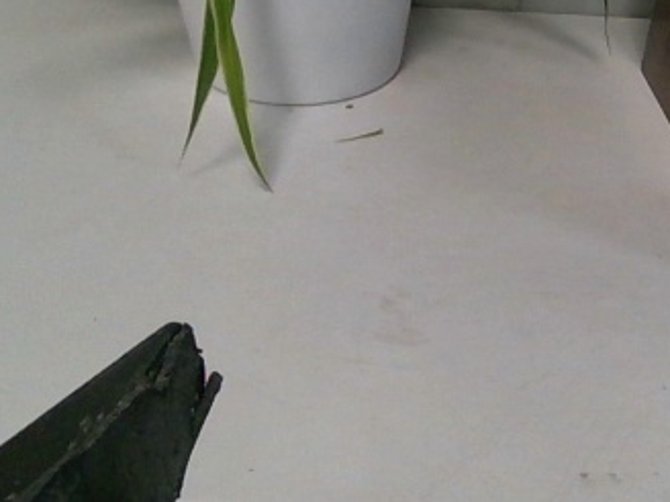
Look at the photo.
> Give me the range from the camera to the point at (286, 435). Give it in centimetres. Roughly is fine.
31 cm.
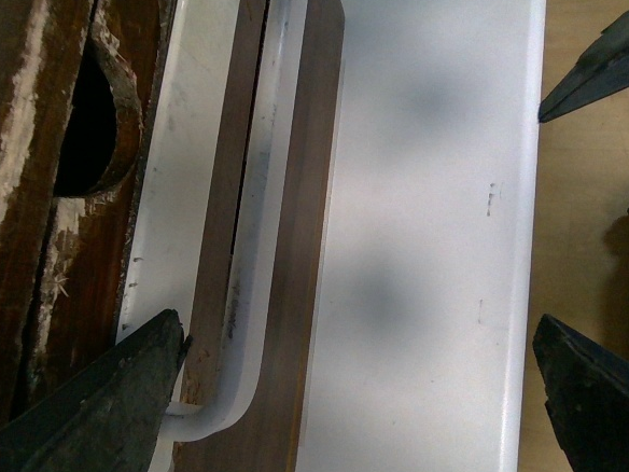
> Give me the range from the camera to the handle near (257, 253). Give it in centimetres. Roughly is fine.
11 cm.
